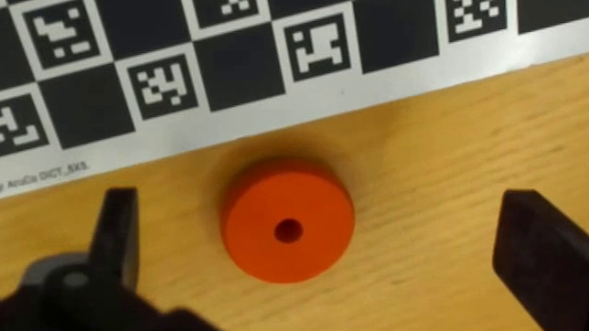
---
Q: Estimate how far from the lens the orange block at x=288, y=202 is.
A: 18.4 centimeters.
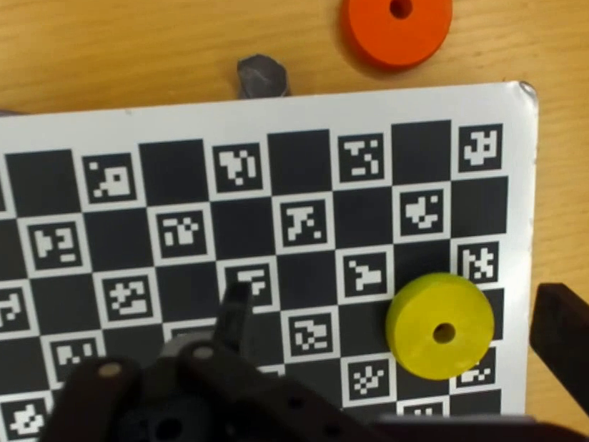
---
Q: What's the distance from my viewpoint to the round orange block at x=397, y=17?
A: 17.9 centimeters.
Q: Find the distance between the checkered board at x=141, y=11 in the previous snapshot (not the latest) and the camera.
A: 15.5 centimeters.
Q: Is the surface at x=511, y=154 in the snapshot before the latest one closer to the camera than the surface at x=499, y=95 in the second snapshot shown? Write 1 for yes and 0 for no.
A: 0
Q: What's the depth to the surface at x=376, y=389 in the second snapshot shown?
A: 19.0 centimeters.
